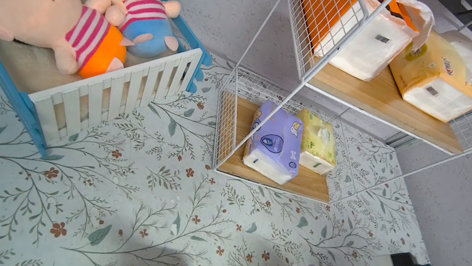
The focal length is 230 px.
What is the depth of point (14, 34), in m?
0.271
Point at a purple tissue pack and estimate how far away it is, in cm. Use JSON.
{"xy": [271, 154], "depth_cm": 43.1}
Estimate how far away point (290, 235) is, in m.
0.456
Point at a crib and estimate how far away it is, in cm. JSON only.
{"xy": [64, 109], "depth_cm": 29.9}
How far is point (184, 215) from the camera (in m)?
0.378
